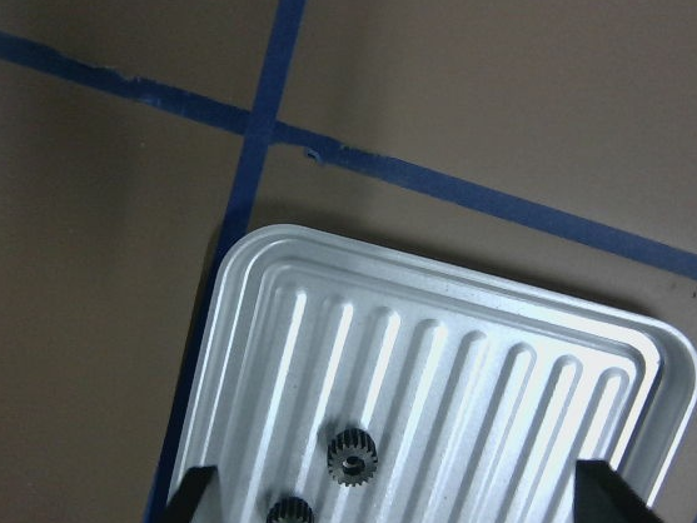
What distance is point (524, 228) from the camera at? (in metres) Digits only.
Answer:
0.234
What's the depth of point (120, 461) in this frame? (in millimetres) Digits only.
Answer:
263
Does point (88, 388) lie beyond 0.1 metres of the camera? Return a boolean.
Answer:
true
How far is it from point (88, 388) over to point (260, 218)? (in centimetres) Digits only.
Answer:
10.9
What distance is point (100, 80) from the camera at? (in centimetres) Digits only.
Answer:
22.8
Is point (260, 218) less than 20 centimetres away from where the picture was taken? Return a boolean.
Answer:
false
